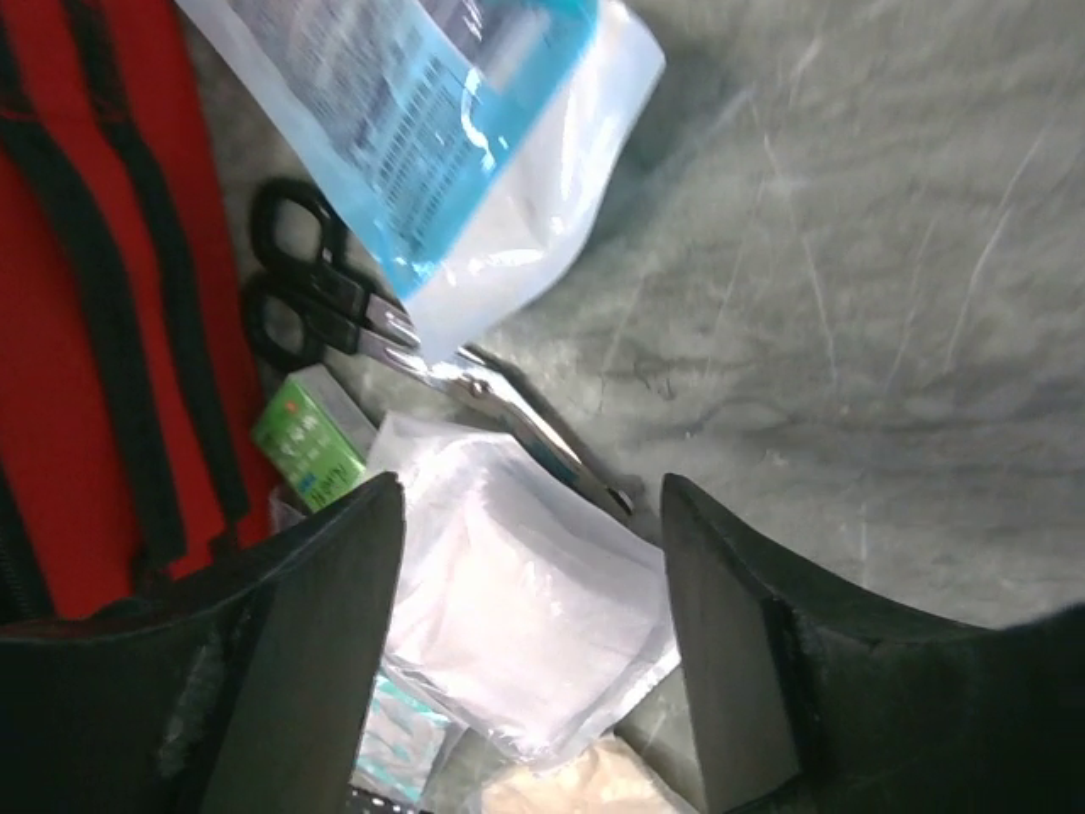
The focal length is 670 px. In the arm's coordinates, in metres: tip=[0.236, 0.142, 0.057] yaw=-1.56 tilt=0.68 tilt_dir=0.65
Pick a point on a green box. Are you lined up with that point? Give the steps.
Green box: at (314, 433)
Where the gripper would land if it went straight down: (605, 421)
Gap right in the image ~ -0.089 m
Gap up in the image ~ -0.011 m
Image right, in the arm's axes = (cos(yaw), sin(yaw)) = (cos(-1.56), sin(-1.56)) = (0.011, -1.000)
Image up, in the arm's axes = (-sin(yaw), cos(yaw)) = (1.000, 0.011)
Move = gap right * image right + gap up * image up = -0.089 * (0.011, -1.000) + (-0.011) * (1.000, 0.011) = (-0.012, 0.089) m
Goal = tip + move = (0.236, 0.142) + (-0.012, 0.089) = (0.224, 0.231) m
Length of the move = sqrt((-0.012)**2 + 0.089**2) = 0.090 m
Lined up (within 0.02 m)? 0.090 >= 0.02, so no
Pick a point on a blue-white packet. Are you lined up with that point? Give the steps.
Blue-white packet: at (461, 128)
Where the gripper would land if it went straight down: (605, 421)
Gap right in the image ~ -0.026 m
Gap up in the image ~ 0.076 m
Image right, in the arm's axes = (cos(yaw), sin(yaw)) = (cos(-1.56), sin(-1.56)) = (0.011, -1.000)
Image up, in the arm's axes = (-sin(yaw), cos(yaw)) = (1.000, 0.011)
Move = gap right * image right + gap up * image up = -0.026 * (0.011, -1.000) + 0.076 * (1.000, 0.011) = (0.076, 0.027) m
Goal = tip + move = (0.236, 0.142) + (0.076, 0.027) = (0.312, 0.169) m
Length of the move = sqrt(0.076**2 + 0.027**2) = 0.081 m
Lined up (within 0.02 m)? 0.081 >= 0.02, so no
